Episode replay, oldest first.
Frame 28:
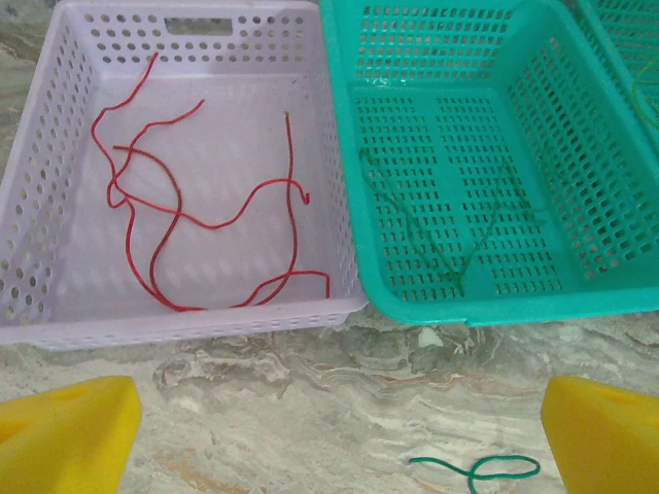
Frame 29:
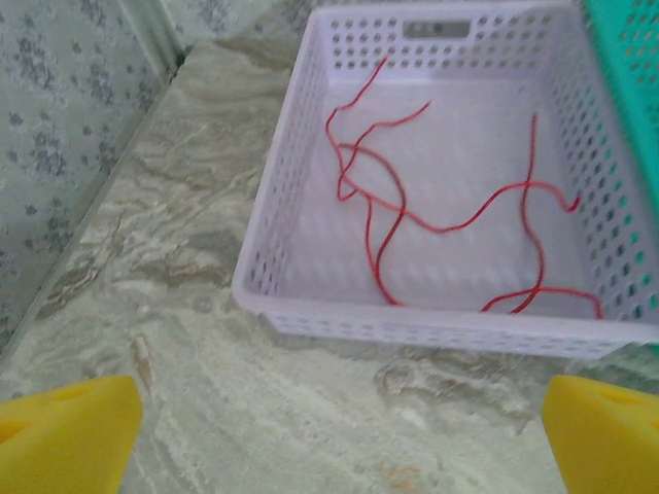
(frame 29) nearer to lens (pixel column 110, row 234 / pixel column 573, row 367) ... pixel column 573, row 367
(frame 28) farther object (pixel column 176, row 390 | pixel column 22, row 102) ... pixel column 22, row 102
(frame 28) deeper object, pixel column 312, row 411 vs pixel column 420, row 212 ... pixel column 420, row 212
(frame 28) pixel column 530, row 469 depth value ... 31 centimeters
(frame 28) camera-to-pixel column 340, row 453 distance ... 30 centimeters
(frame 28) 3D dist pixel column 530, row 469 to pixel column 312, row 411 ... 17 centimeters
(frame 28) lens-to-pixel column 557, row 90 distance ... 41 centimeters
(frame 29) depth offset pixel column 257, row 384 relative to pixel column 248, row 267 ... 4 centimeters
